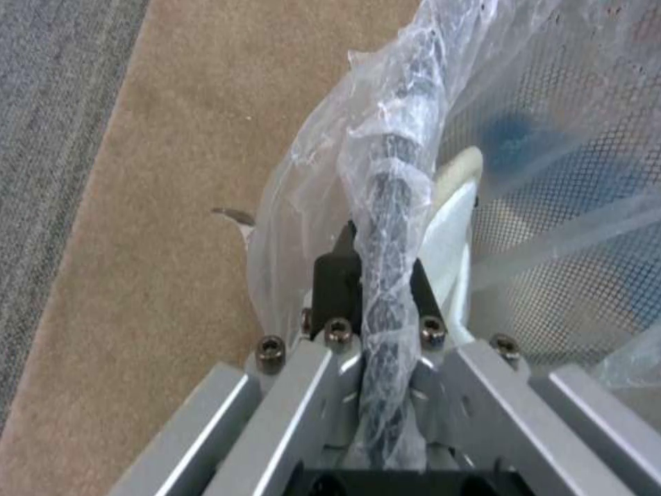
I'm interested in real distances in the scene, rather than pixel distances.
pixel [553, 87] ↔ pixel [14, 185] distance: 51.3 centimetres
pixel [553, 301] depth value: 22.4 centimetres
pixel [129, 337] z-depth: 36.7 centimetres
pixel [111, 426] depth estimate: 34.5 centimetres
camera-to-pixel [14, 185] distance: 37.9 centimetres
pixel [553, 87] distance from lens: 18.8 centimetres
